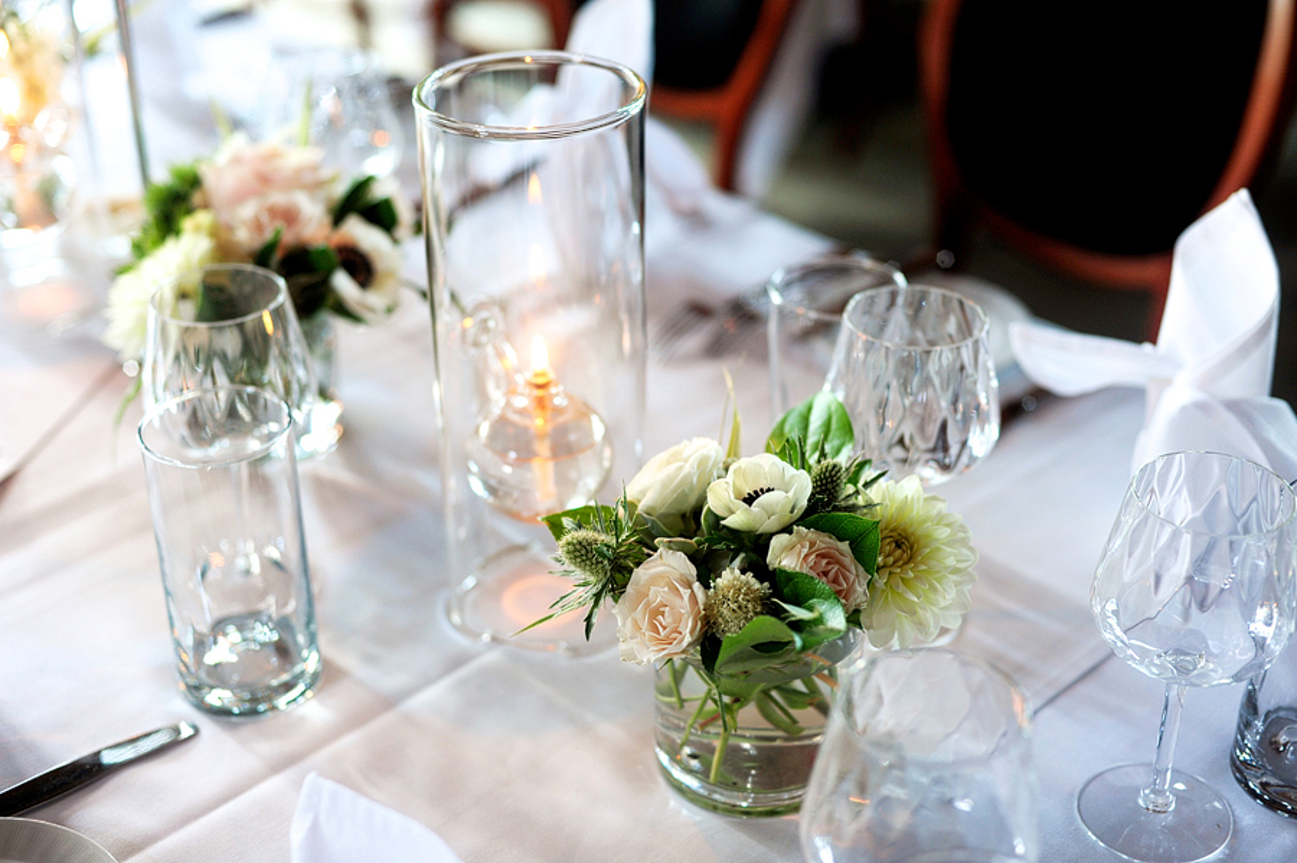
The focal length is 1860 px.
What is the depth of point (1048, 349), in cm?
95.5
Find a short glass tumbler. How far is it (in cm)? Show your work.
Position in the image: (231, 548)
Edge pixels: (208, 389), (257, 712)
Span in pixels = √((257 - 208)² + (712 - 389)²) = 327 px
True span ≈ 15.1 cm
Depth = focal length × true span / span in pixels = 1860 × 15.1 / 327 = 85.9 cm
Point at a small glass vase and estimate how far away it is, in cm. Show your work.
Position in the image: (745, 734)
Edge pixels: (662, 768), (855, 646)
Span in pixels = √((855 - 662)² + (768 - 646)²) = 228 px
True span ≈ 9.7 cm
Depth = focal length × true span / span in pixels = 1860 × 9.7 / 228 = 79.1 cm
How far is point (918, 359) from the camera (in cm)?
84.9
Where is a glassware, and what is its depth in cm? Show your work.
Position in the image: (531, 316)
Edge pixels: (522, 644), (539, 52)
Span in pixels = √((539 - 522)² + (644 - 52)²) = 592 px
True span ≈ 28.6 cm
Depth = focal length × true span / span in pixels = 1860 × 28.6 / 592 = 89.9 cm
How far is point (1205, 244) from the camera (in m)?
0.94
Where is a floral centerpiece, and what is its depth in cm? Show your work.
Position in the image: (761, 592)
Edge pixels: (657, 696), (878, 476)
Span in pixels = √((878 - 657)² + (696 - 476)²) = 312 px
True span ≈ 12.6 cm
Depth = focal length × true span / span in pixels = 1860 × 12.6 / 312 = 75.1 cm
